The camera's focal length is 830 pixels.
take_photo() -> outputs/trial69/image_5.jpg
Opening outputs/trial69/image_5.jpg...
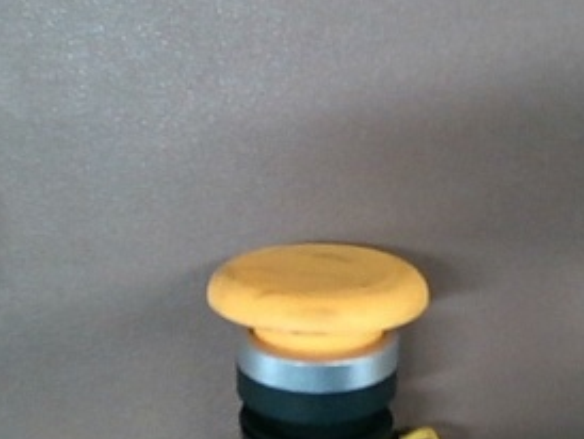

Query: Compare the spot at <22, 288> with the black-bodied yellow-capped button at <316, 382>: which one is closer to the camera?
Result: black-bodied yellow-capped button at <316, 382>
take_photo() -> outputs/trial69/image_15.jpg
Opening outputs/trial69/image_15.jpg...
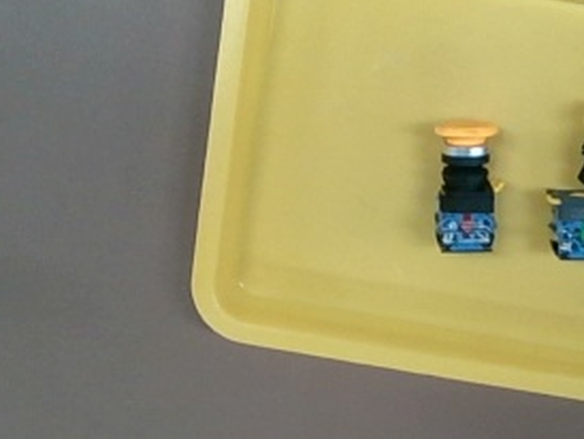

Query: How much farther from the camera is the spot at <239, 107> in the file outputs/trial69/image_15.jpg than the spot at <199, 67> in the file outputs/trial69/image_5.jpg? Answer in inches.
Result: 13.4
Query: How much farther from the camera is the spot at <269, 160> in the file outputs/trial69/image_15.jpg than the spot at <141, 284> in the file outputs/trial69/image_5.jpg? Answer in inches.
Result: 14.1
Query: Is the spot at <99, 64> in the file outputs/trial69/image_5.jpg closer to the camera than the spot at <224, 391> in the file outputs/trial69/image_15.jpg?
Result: Yes.
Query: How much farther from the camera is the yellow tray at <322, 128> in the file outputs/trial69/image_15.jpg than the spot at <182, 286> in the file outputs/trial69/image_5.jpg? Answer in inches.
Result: 13.8
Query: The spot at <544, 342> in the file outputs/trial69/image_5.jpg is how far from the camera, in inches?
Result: 6.3
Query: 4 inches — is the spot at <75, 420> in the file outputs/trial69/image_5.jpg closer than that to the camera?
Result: No.
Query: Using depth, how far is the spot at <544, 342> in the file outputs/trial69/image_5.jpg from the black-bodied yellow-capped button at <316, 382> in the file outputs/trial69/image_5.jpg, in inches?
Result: 2.0
